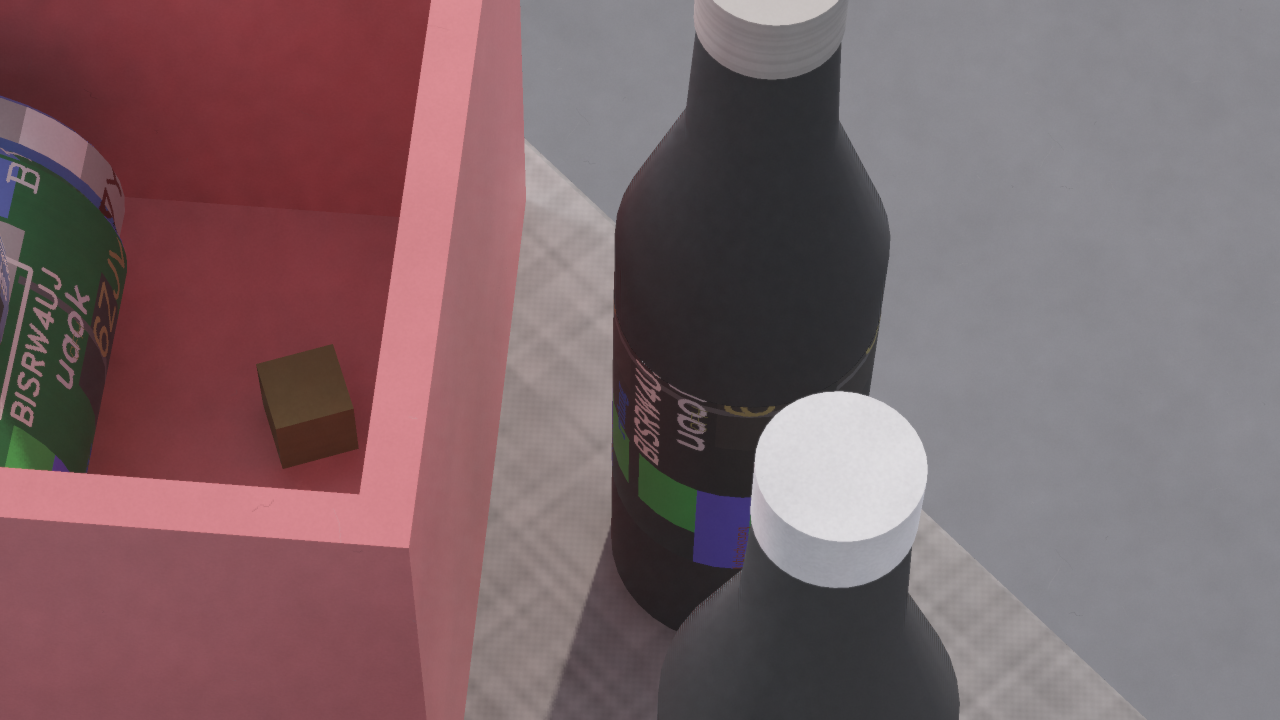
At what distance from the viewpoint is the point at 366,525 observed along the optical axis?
1.972 feet

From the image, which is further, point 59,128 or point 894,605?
point 59,128

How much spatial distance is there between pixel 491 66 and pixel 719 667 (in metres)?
0.176

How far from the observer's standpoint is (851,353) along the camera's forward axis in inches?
26.75

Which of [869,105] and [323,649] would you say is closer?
[323,649]

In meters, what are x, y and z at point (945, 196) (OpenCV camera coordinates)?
(0.185, -0.099, 1.882)

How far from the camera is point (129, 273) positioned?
83.0 centimetres

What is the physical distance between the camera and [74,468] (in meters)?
0.741

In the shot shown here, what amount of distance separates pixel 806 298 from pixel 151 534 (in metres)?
0.147

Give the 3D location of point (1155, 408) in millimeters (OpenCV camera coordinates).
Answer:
(299, 28, 1805)

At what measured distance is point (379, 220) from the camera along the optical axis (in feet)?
2.757

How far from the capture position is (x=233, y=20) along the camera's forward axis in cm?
77.3

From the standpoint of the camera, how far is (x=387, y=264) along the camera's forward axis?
83.3 centimetres

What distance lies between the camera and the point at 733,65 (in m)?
0.603

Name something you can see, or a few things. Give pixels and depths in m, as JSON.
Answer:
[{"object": "block", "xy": [307, 406], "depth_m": 0.786}]

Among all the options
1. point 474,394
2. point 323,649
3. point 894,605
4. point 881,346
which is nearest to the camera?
point 894,605

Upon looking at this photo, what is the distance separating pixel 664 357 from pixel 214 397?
178mm

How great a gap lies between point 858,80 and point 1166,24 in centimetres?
20.1
